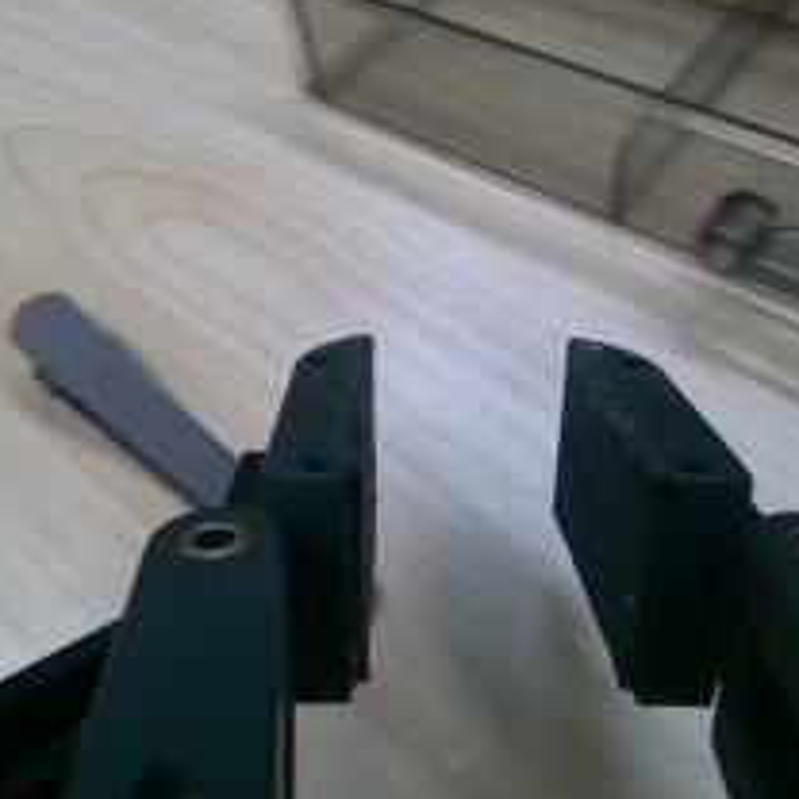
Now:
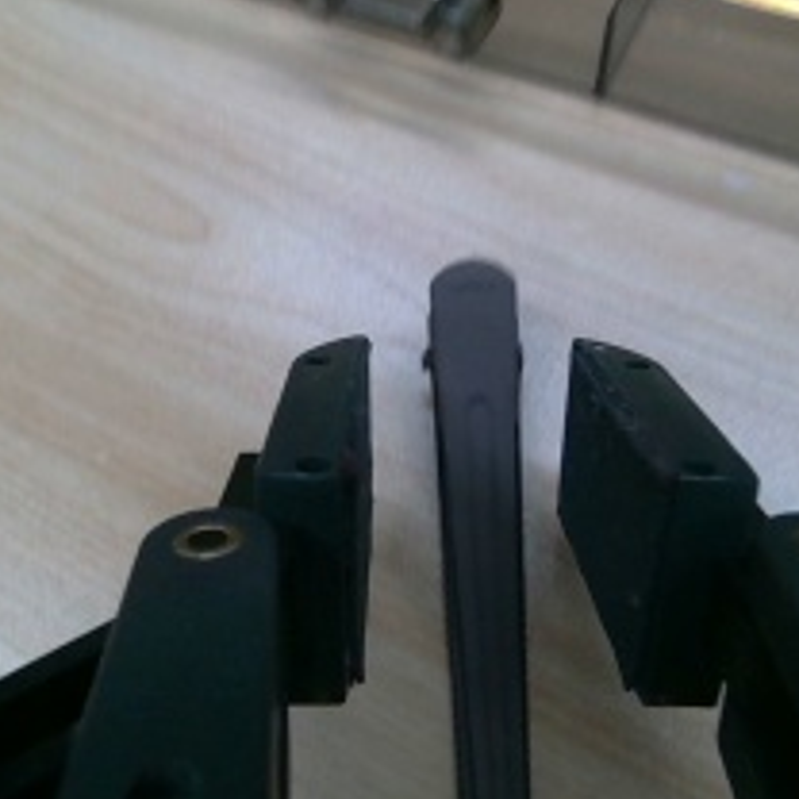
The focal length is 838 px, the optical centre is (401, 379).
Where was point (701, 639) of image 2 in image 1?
on the gripper
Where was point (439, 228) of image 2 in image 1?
out of view
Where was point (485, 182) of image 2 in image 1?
out of view
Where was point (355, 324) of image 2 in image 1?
hidden
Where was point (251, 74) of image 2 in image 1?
[616, 313]
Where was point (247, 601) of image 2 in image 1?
on the gripper
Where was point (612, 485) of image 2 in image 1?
on the gripper
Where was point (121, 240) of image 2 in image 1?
[473, 484]
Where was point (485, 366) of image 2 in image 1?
out of view
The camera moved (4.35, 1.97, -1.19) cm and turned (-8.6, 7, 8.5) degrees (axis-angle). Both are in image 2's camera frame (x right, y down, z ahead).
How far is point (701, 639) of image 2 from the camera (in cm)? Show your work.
Match in image 1: it moves with the camera, so can't triangulate
Depth ≈ 7.4 cm
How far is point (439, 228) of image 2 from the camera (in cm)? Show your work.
Match in image 1: out of view, so can't triangulate
Depth ≈ 13.7 cm
